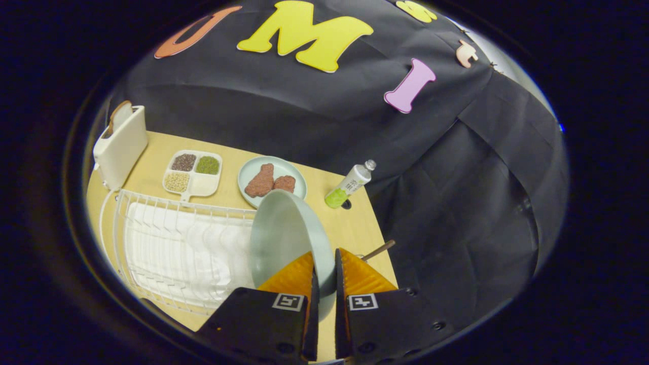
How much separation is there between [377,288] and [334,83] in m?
0.58

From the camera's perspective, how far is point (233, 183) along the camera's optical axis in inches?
16.06

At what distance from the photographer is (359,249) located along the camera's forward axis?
47.0 centimetres

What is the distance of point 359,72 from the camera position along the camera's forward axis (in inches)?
15.89

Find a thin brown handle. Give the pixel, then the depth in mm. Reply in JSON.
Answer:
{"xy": [379, 249], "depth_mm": 313}

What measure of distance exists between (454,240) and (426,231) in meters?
0.18

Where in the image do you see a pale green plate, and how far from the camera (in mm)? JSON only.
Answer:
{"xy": [283, 238], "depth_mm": 216}

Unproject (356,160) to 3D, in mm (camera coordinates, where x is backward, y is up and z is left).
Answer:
(-761, 144, -131)

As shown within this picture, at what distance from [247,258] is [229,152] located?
1.314 feet

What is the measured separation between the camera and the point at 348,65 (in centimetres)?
37.5

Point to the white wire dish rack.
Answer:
(172, 248)

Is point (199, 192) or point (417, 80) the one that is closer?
point (199, 192)

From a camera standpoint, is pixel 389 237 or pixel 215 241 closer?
pixel 215 241

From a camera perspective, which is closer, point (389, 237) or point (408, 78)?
point (408, 78)

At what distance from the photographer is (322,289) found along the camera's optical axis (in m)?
0.09

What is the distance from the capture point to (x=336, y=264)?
0.12 metres

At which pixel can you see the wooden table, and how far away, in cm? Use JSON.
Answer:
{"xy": [350, 223], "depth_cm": 52.8}

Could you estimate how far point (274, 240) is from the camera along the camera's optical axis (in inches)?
8.84

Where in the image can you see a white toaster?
(120, 144)

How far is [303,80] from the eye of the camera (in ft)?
1.32

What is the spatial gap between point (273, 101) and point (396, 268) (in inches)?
44.44

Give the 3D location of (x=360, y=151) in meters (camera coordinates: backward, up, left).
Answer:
(-0.720, 0.183, -0.144)
